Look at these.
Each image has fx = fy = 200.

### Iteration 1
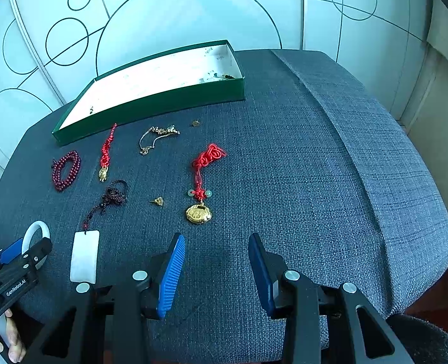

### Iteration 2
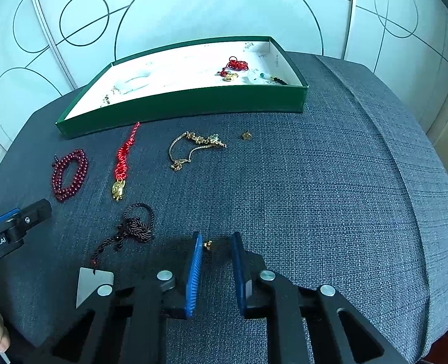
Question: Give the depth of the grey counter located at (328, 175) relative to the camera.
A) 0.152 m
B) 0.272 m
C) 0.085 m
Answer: A

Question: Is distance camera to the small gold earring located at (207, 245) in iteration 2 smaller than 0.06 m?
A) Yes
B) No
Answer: B

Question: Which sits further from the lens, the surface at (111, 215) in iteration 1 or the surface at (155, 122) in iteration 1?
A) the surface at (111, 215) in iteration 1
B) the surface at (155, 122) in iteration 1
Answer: B

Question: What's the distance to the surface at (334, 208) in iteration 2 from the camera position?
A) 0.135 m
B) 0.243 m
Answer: A

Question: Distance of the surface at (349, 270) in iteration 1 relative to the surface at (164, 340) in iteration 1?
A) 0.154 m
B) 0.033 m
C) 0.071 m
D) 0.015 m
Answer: A

